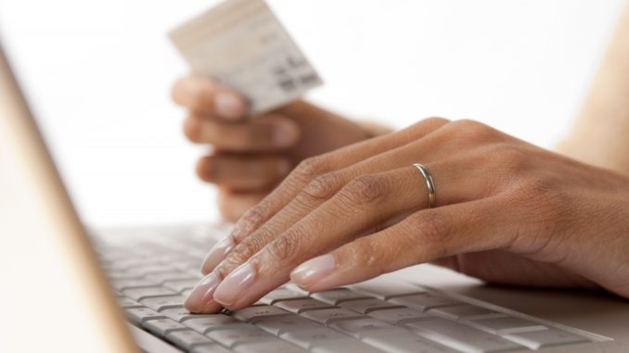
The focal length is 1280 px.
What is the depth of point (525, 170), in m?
0.486
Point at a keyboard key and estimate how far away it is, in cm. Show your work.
Pixel: (506, 325)
Edge pixels: (465, 322), (546, 327)
Size in pixels = sqrt((546 - 465)**2 + (327 - 322)**2) = 81 px
Real size ~ 2.7 cm
Distance from the camera = focal length * real size / size in pixels = 1280 * 2.7 / 81 = 42.7 cm
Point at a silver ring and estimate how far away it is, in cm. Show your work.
Pixel: (428, 183)
Edge pixels: (420, 164), (433, 206)
Size in pixels = sqrt((433 - 420)**2 + (206 - 164)**2) = 44 px
Real size ~ 1.6 cm
Distance from the camera = focal length * real size / size in pixels = 1280 * 1.6 / 44 = 46.5 cm
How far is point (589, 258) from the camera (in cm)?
47.1
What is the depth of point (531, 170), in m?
0.489
